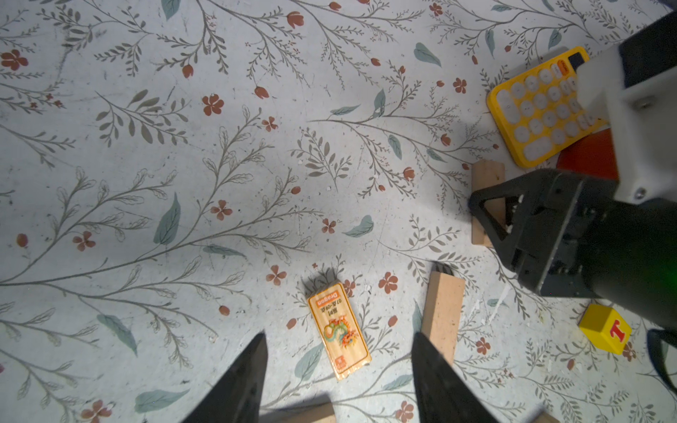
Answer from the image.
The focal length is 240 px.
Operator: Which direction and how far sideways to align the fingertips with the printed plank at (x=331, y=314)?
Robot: left: 0.3 cm
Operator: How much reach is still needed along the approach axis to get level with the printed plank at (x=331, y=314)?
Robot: 6.4 cm
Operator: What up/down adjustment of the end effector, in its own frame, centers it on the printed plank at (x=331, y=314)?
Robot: down: 5.5 cm
